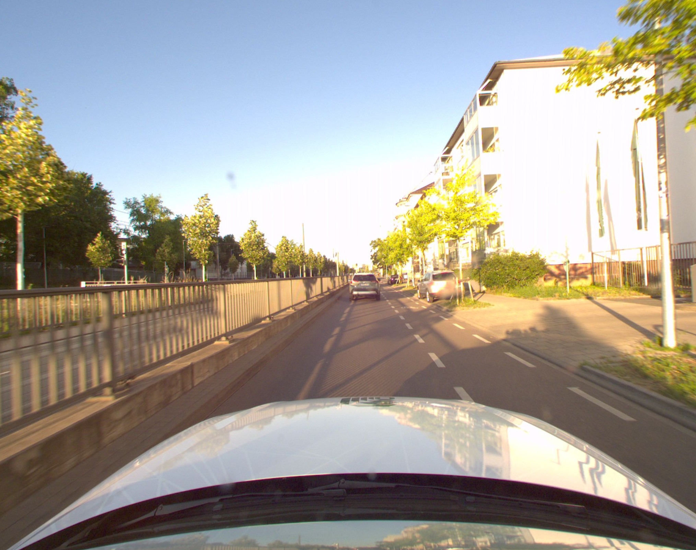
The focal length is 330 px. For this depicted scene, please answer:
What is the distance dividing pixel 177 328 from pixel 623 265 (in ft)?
78.9

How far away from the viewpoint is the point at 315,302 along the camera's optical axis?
14231 mm

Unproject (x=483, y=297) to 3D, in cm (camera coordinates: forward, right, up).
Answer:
(1674, 694, -115)

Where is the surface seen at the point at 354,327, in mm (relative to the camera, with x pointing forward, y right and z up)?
(9836, 216, -1505)

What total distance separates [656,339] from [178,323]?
25.9 feet

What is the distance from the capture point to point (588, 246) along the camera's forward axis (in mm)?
19316

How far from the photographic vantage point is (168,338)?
4.09 meters

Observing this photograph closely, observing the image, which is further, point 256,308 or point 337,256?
point 337,256

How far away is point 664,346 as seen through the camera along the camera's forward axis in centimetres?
545

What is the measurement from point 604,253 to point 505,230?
18.7 ft

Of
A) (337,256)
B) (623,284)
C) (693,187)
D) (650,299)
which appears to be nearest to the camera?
(650,299)

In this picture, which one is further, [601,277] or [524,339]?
[601,277]

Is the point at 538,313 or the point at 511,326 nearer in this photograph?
the point at 511,326

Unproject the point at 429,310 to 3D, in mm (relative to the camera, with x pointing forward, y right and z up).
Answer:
(14116, 3517, -1482)

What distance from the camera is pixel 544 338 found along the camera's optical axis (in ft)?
23.4

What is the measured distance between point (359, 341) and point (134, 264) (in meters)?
88.1

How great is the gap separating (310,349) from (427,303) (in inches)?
452

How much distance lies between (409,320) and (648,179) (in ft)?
63.4

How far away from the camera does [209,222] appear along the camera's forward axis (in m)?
19.3

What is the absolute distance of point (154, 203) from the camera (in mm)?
79626

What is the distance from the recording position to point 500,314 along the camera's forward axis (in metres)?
10.9

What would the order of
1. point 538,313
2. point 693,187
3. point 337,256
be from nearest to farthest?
point 538,313, point 693,187, point 337,256

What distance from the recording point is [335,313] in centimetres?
1339
